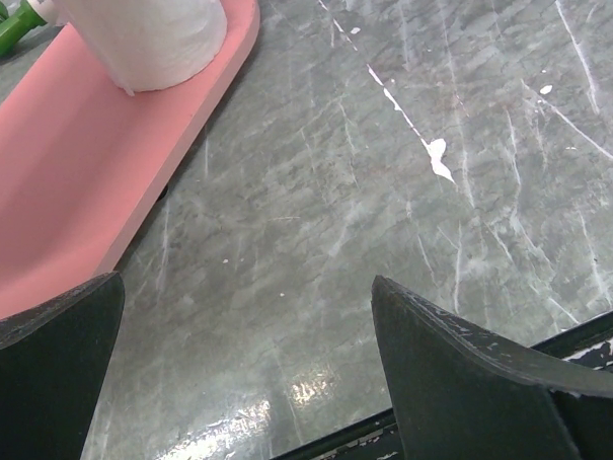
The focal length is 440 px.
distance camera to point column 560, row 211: 10.3 in
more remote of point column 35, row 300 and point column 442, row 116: point column 442, row 116
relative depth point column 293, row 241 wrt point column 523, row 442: 8.4 in
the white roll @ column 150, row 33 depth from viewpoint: 10.8 in
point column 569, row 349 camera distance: 9.1 in
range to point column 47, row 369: 3.7 in
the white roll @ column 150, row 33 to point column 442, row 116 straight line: 7.9 in
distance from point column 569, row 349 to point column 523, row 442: 7.6 in
